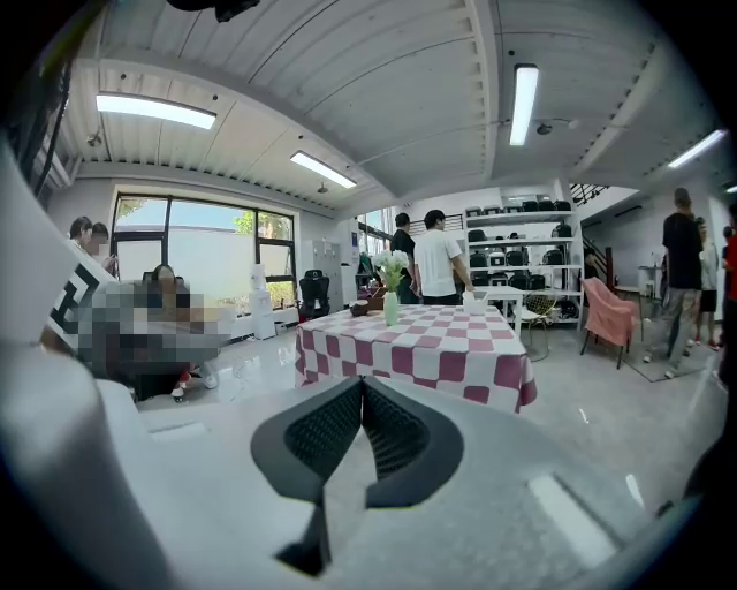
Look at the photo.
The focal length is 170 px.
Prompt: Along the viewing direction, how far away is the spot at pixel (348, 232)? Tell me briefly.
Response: The spot at pixel (348, 232) sits 519.0 cm from the camera.

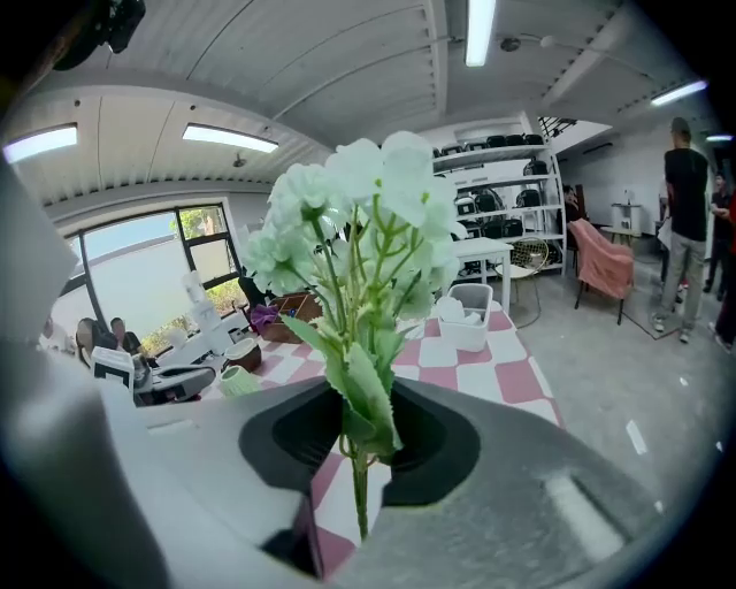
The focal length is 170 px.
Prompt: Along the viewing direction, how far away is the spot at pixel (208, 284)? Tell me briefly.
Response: The spot at pixel (208, 284) sits 253.3 cm from the camera.

